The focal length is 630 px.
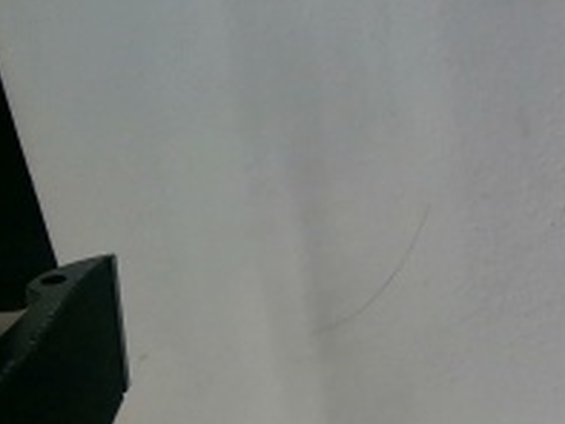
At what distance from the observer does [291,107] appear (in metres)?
0.195

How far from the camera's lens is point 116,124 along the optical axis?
0.197 metres

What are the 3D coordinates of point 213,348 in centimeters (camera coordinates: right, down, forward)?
(-2.3, 4.7, 21.1)

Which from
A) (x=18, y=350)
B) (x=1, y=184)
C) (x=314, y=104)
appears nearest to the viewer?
(x=18, y=350)

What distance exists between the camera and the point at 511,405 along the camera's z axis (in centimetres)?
21.3

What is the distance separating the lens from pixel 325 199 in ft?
0.655

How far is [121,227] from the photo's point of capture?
203 mm

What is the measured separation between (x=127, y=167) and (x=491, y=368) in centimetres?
13.9

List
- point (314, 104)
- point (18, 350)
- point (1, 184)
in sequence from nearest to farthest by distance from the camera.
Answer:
point (18, 350) < point (314, 104) < point (1, 184)

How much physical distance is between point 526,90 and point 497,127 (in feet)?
0.045

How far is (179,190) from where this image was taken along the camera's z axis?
201 millimetres

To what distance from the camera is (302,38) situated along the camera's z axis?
0.625 feet

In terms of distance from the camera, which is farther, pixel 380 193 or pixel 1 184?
pixel 1 184

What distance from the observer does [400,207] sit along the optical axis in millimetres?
200

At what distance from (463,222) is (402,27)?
6.4 cm

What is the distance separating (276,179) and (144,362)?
0.078 meters

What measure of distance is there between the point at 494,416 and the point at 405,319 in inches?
1.95

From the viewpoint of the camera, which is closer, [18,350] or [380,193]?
[18,350]

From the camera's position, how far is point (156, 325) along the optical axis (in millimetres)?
210

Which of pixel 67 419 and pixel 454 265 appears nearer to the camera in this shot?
pixel 67 419

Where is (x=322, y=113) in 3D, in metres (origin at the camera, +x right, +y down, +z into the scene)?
(0.013, -0.030, 0.195)

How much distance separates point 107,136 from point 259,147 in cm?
4.8

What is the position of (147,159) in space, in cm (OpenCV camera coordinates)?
(-4.2, -1.6, 19.9)
